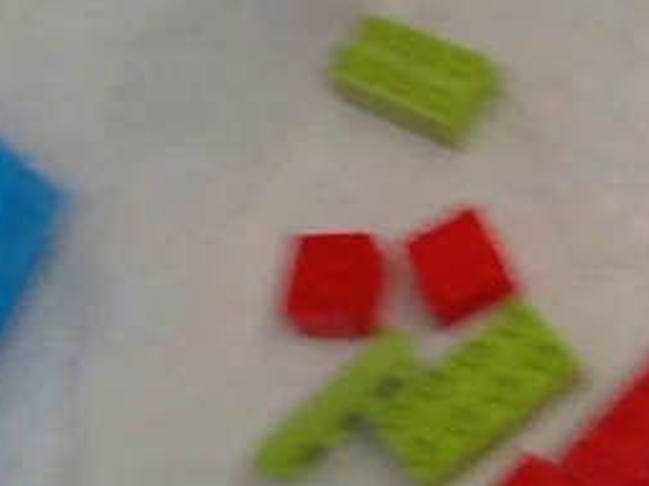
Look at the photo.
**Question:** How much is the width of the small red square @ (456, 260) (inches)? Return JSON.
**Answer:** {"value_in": 1.2}

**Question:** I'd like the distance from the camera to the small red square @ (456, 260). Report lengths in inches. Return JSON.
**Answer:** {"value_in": 13.3}

